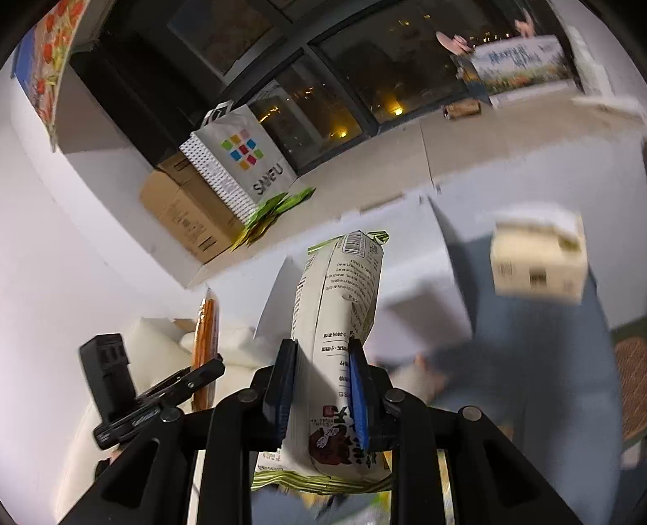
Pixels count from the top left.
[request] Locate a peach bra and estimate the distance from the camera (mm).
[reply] I can't spot any peach bra.
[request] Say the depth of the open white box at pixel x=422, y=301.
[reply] About 244 mm.
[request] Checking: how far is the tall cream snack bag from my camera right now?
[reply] I'd say 119 mm.
